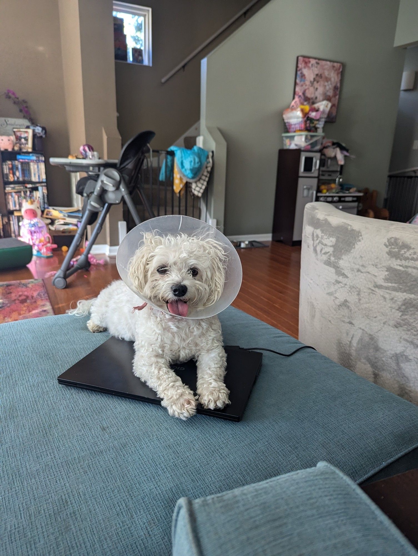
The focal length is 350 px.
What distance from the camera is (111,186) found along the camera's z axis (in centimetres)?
267

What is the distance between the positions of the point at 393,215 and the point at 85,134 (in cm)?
579

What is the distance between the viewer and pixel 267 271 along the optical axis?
3730 millimetres

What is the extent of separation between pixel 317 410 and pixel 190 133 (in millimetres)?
5501

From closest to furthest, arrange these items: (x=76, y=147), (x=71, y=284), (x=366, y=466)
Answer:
1. (x=366, y=466)
2. (x=71, y=284)
3. (x=76, y=147)

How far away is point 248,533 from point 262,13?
541 centimetres

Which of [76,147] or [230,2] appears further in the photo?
[230,2]

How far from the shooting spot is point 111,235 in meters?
3.96

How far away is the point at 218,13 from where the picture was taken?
5.72 metres

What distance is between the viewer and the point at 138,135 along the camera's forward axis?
257 cm

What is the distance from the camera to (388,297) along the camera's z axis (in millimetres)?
1125

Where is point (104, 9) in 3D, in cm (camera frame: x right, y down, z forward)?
(-107, -274, 363)

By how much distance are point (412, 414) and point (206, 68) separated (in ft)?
14.9

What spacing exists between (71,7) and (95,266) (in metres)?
2.85

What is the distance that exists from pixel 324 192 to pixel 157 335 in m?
4.53

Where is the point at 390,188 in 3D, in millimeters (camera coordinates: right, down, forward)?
(3518, -1729, 6895)

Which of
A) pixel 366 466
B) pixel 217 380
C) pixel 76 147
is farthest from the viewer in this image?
pixel 76 147

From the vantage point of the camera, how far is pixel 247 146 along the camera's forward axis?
4852mm

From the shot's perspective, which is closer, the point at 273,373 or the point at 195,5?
the point at 273,373

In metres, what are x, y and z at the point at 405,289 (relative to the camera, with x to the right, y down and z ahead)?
(0.59, 0.04, 1.07)

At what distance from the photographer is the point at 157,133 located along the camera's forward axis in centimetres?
579

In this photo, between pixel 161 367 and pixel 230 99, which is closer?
pixel 161 367

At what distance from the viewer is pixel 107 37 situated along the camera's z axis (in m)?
3.71
